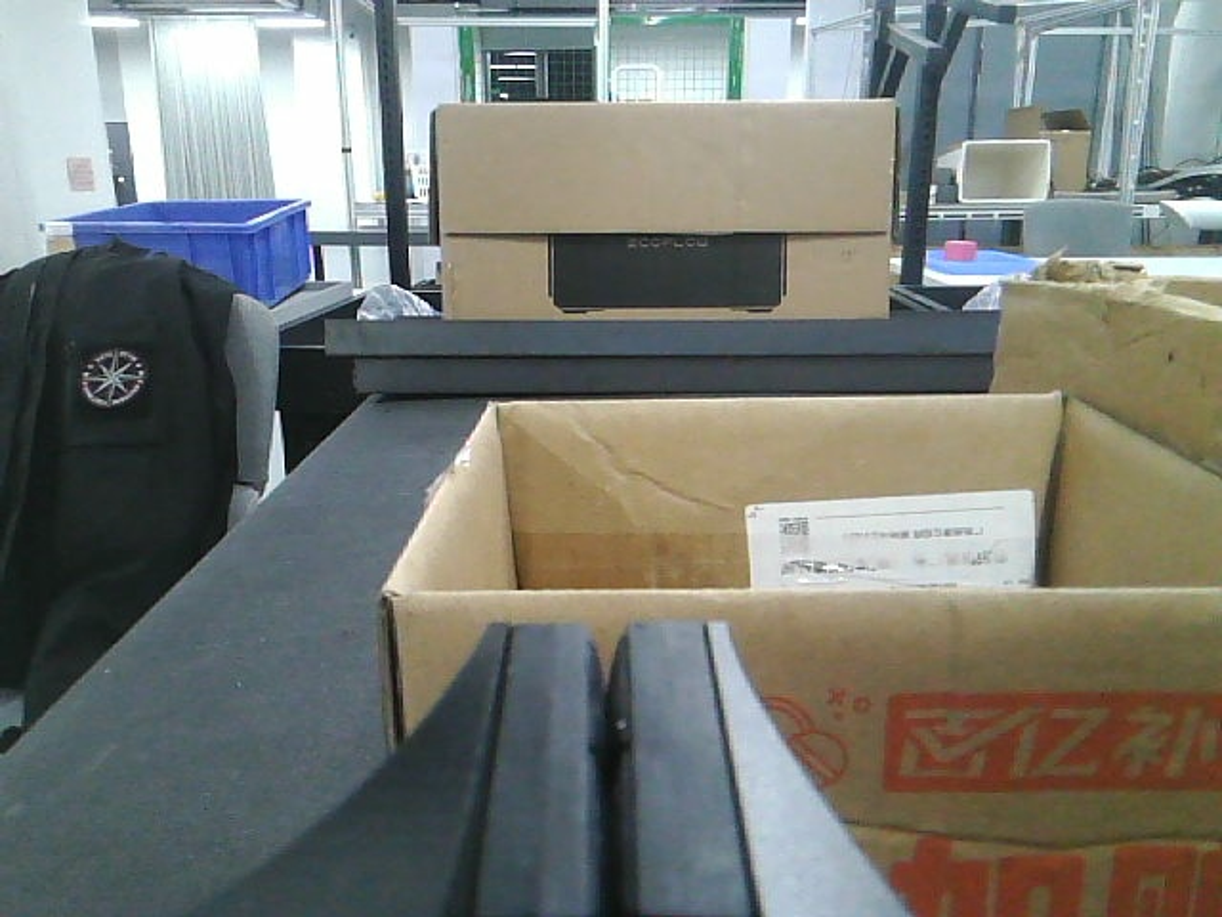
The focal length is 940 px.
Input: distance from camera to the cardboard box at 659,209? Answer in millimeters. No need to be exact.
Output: 968 millimeters
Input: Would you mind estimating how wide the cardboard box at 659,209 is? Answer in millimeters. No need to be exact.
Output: 217 millimeters
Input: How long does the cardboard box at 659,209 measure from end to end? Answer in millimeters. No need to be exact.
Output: 468 millimeters
